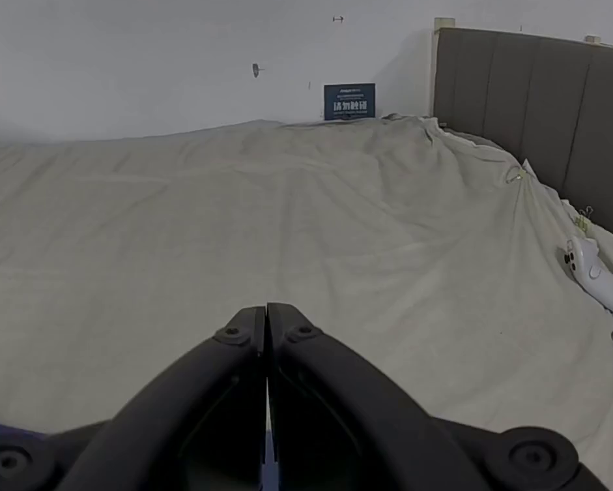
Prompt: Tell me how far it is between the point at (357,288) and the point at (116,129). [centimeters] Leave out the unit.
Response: 101.8

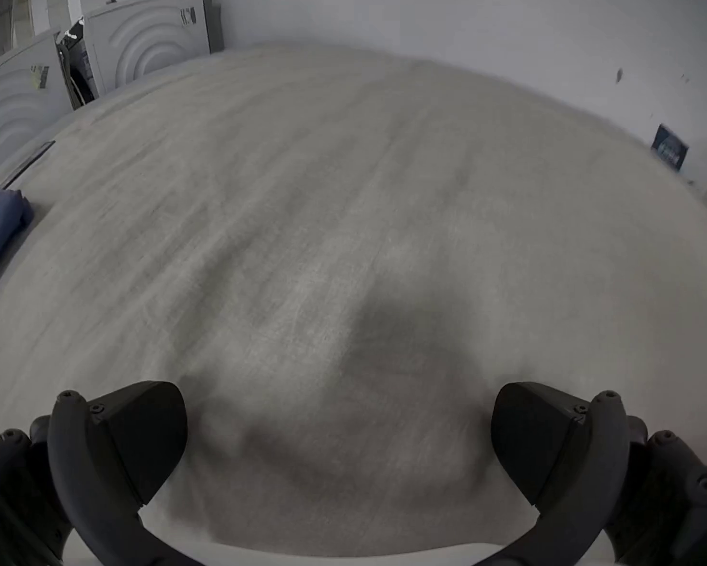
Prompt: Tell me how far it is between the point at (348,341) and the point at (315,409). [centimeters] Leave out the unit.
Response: 2.4

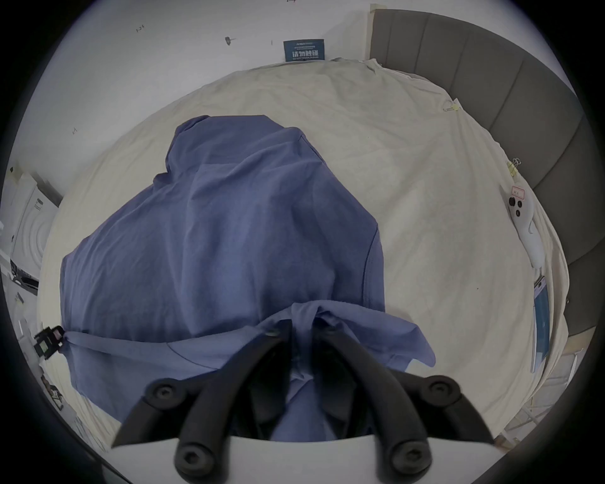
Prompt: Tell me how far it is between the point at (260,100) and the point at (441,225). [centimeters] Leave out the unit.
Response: 36.3

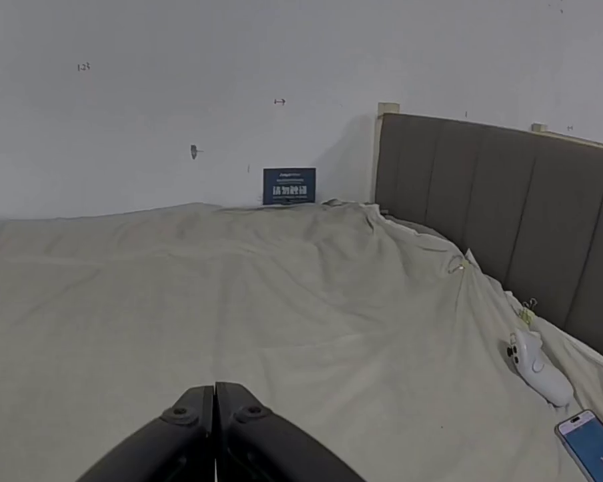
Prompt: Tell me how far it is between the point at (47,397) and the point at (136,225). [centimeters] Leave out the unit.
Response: 64.3

